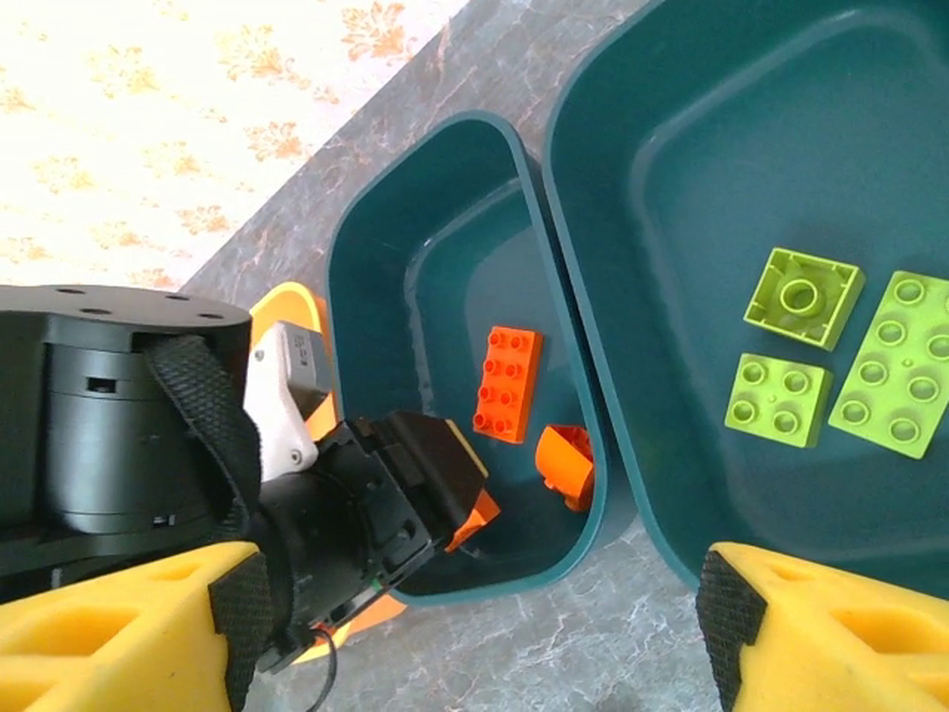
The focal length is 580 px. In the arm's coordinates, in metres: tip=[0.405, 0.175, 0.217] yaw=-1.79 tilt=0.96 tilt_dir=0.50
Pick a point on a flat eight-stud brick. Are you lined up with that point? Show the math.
Flat eight-stud brick: pixel (504, 384)
Spot straight below the gripper: (810, 511)
Gap right in the picture ≈ -0.148 m
Gap up in the picture ≈ 0.065 m
Picture right, in the arm's axes = (cos(yaw), sin(yaw)) = (cos(-1.79), sin(-1.79)) = (-0.217, -0.976)
Picture up, in the arm's axes = (-sin(yaw), cos(yaw)) = (0.976, -0.217)
Move = gap right × picture right + gap up × picture up = -0.148 × (-0.217, -0.976) + 0.065 × (0.976, -0.217) = (0.096, 0.130) m
Target = tip + move = (0.405, 0.175) + (0.096, 0.130) = (0.501, 0.305) m
Length of the move = √(0.096² + 0.130²) = 0.162 m
Lined up (within 0.02 m)? 0.162 ≥ 0.02, so no
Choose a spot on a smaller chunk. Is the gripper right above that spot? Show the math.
Smaller chunk: pixel (567, 460)
Spot straight below the gripper: (810, 511)
Gap right in the picture ≈ -0.096 m
Gap up in the picture ≈ 0.021 m
Picture right, in the arm's axes = (cos(yaw), sin(yaw)) = (cos(-1.79), sin(-1.79)) = (-0.217, -0.976)
Picture up, in the arm's axes = (-sin(yaw), cos(yaw)) = (0.976, -0.217)
Move = gap right × picture right + gap up × picture up = -0.096 × (-0.217, -0.976) + 0.021 × (0.976, -0.217) = (0.041, 0.089) m
Target = tip + move = (0.405, 0.175) + (0.041, 0.089) = (0.446, 0.264) m
Length of the move = √(0.041² + 0.089²) = 0.098 m
Lined up (within 0.02 m)? 0.098 ≥ 0.02, so no
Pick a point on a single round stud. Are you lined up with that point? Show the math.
Single round stud: pixel (802, 289)
Spot straight below the gripper: (810, 511)
Gap right in the picture ≈ 0.010 m
Gap up in the picture ≈ 0.086 m
Picture right, in the arm's axes = (cos(yaw), sin(yaw)) = (cos(-1.79), sin(-1.79)) = (-0.217, -0.976)
Picture up, in the arm's axes = (-sin(yaw), cos(yaw)) = (0.976, -0.217)
Move = gap right × picture right + gap up × picture up = 0.010 × (-0.217, -0.976) + 0.086 × (0.976, -0.217) = (0.082, -0.028) m
Target = tip + move = (0.405, 0.175) + (0.082, -0.028) = (0.487, 0.147) m
Length of the move = √(0.082² + (-0.028)²) = 0.087 m
Lined up (within 0.02 m)? 0.087 ≥ 0.02, so no
